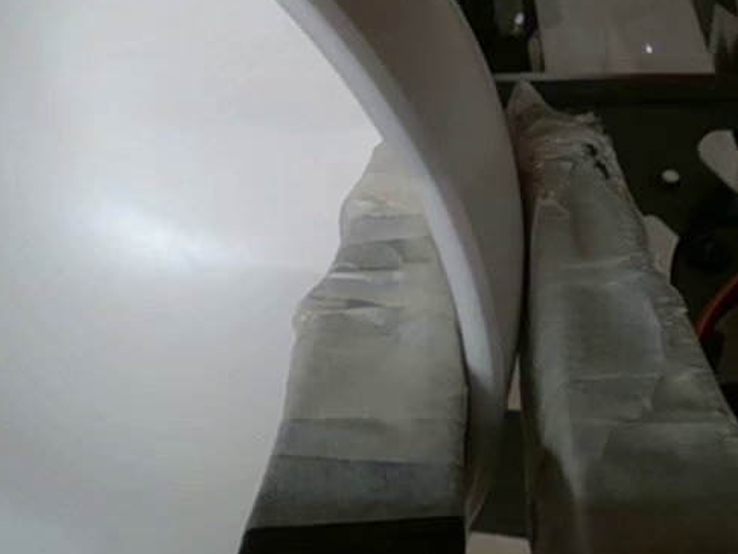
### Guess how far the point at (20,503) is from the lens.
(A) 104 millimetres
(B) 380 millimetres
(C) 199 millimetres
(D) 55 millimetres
C

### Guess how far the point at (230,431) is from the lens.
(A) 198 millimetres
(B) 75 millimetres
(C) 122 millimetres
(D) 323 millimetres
A

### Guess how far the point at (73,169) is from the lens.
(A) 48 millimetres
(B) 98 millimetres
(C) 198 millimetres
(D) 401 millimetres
C

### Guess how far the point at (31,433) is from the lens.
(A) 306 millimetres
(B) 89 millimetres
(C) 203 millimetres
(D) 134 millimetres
C

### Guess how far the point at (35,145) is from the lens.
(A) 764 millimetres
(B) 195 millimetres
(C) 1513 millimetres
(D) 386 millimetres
B

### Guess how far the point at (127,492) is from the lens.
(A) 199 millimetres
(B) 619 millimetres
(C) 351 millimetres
A

